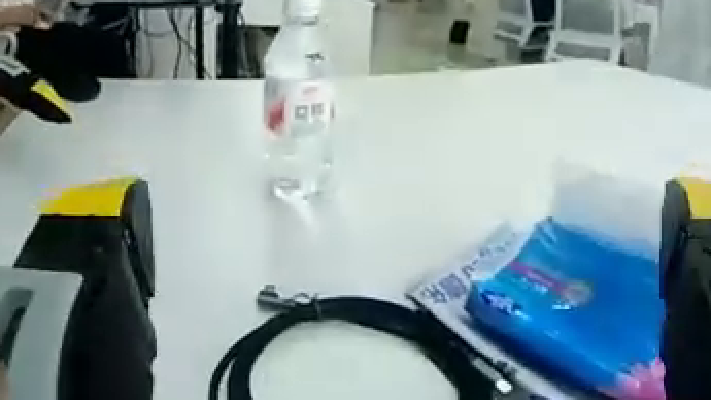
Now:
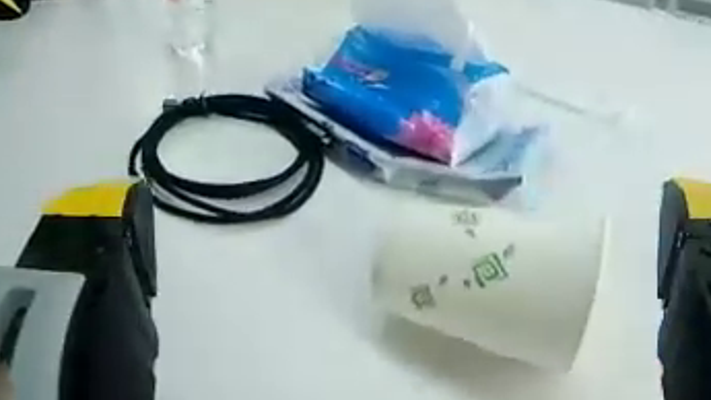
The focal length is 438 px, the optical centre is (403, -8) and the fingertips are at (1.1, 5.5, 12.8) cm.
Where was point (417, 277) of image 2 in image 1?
out of view
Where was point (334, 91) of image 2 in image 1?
[518, 323]
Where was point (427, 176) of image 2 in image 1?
out of view
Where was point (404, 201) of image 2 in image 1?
out of view
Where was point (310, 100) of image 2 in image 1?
[478, 325]
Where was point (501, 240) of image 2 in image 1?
out of view
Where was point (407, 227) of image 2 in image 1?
out of view
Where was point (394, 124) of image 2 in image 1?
[606, 376]
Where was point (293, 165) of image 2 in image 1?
out of view
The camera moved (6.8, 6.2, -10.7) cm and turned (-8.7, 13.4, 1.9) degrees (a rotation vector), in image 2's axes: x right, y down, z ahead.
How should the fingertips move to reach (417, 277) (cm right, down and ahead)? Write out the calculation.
Match in image 1: out of view, so can't triangulate
Depth ≈ 13.3 cm
Right of the camera ≈ 0.5 cm
Down from the camera ≈ 10.2 cm
Offset = (right, down, depth) - fingertips = (0.5, 10.2, 13.3) - (1.1, 5.5, 12.8) = (-0.6, 4.7, 0.5) cm
Between the fingers? no
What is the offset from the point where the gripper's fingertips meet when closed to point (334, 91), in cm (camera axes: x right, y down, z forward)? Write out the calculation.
Match in image 1: (518, 323)
Lens distortion: too large to triangulate
Depth ≈ 29.9 cm
Right of the camera ≈ -4.8 cm
Down from the camera ≈ 7.0 cm
Offset = (right, down, depth) - fingertips = (-4.8, 7.0, 29.9) - (1.1, 5.5, 12.8) = (-5.9, 1.5, 17.1) cm
Between the fingers? no
